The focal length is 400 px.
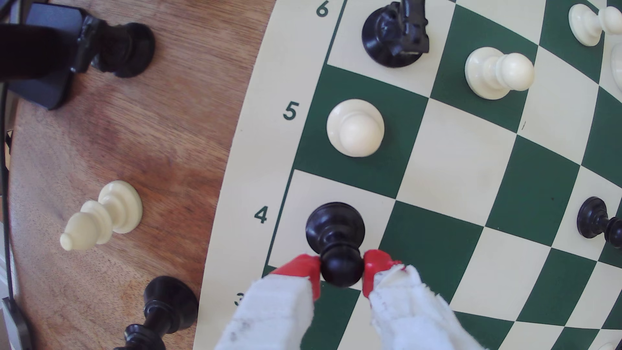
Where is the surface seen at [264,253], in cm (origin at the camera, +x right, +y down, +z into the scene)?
(-2.3, 2.6, 14.3)

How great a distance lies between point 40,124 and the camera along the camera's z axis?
132 millimetres

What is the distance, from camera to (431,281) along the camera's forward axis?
0.479 ft

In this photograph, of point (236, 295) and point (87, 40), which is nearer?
point (87, 40)

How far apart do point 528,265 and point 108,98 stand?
183 mm

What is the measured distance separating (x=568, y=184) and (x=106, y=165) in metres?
0.188

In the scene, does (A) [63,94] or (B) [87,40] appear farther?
(A) [63,94]

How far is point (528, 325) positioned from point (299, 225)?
117 millimetres

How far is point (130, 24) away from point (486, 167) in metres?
0.143

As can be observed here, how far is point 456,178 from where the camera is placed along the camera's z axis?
13.7 cm

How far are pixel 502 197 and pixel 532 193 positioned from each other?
1.4 centimetres

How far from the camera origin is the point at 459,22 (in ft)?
0.407

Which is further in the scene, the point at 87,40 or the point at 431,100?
the point at 431,100

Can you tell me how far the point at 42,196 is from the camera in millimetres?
140

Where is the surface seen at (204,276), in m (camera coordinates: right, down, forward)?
(-0.047, 0.036, 0.145)

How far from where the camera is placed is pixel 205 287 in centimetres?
14.7

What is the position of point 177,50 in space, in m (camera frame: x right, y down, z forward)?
(-0.053, -0.048, 0.127)

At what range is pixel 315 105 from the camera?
0.131m

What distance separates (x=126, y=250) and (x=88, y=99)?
65 millimetres

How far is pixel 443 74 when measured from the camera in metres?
0.129

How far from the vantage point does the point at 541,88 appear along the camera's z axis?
0.422 ft
